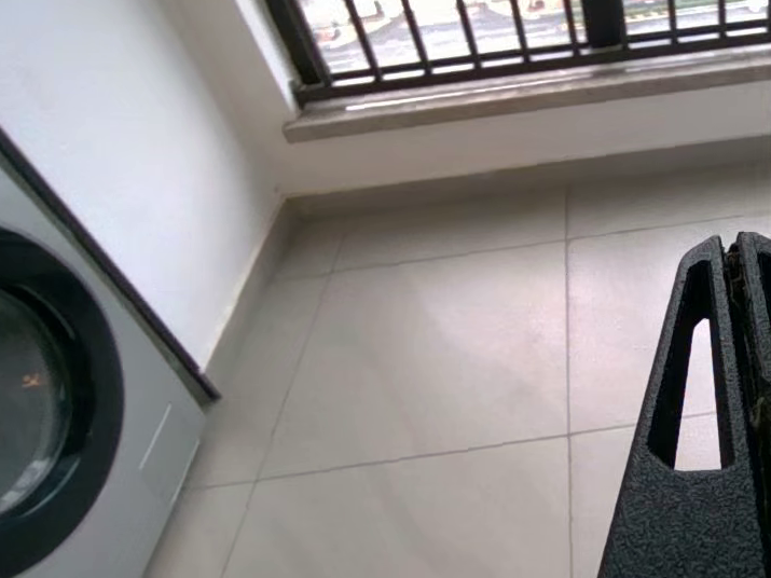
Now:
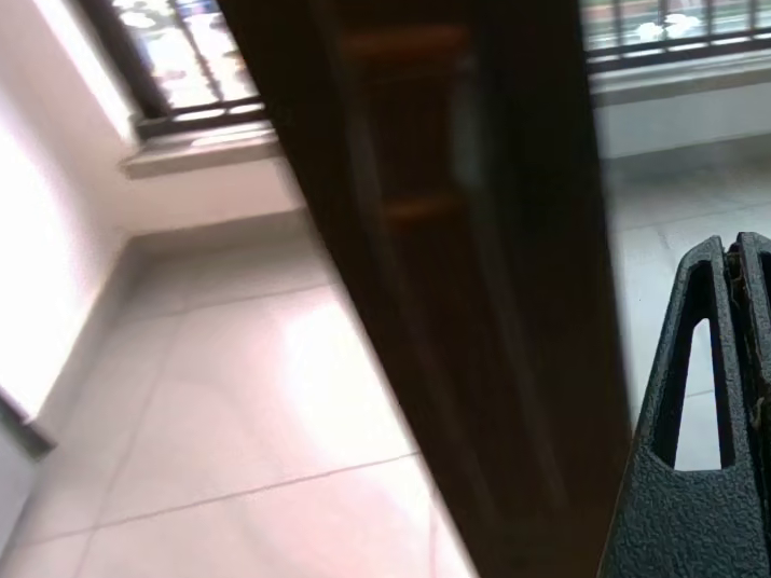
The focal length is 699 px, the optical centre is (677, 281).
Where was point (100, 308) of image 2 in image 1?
[259, 267]
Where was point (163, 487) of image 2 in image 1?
[313, 447]
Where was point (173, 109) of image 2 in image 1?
[329, 75]
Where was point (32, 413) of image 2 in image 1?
[202, 364]
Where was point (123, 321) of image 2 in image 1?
[277, 280]
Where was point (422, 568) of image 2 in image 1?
[557, 556]
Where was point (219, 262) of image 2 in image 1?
[364, 227]
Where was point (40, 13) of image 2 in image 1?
out of view
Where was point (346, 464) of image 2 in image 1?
[484, 440]
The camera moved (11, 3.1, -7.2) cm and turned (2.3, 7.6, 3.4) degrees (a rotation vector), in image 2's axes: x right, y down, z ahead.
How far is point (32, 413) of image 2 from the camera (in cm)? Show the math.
In image 1: (202, 364)
Lens distortion: small
With the camera's turn undone = (202, 364) rotated by (-2.3, -7.6, -3.4) degrees = (56, 438)
Parallax in y = 438 - 413 = 25 px
Pixels from centre = 438 - 281 = 157 px
Depth = (focal length × move down - pixels from centre × move ahead) / parallax = (699 × 3.1 - 157 × (-7.2)) / 25 = (2166.9 - (-1130.4)) / 25 = 3297.3 / 25 = 131.9 cm
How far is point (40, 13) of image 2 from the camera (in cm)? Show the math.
In image 1: out of view, so can't triangulate
Depth by eye ≈ 141.7 cm
